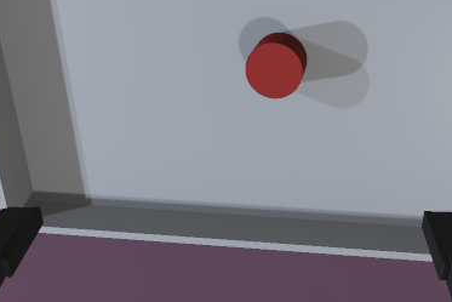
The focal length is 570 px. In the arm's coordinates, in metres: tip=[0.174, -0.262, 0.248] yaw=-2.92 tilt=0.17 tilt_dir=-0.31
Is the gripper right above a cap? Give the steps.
Cap: pixel (276, 66)
Spot straight below the gripper: (311, 36)
Error right in the image ≈ -0.014 m
Error up in the image ≈ -0.010 m
Image right, in the arm's axes = (cos(yaw), sin(yaw)) = (cos(-2.92), sin(-2.92)) = (-0.976, -0.220)
Image up, in the arm's axes = (-sin(yaw), cos(yaw)) = (0.220, -0.976)
Move = error right · image right + error up · image up = -0.014 · (-0.976, -0.220) + (-0.010) · (0.220, -0.976) = (0.011, 0.013) m
Target = tip + move = (0.174, -0.262) + (0.011, 0.013) = (0.185, -0.249) m
Distance to move = √(0.011² + 0.013²) = 0.017 m
Lined up (within 0.02 m)? 0.017 < 0.02, so yes
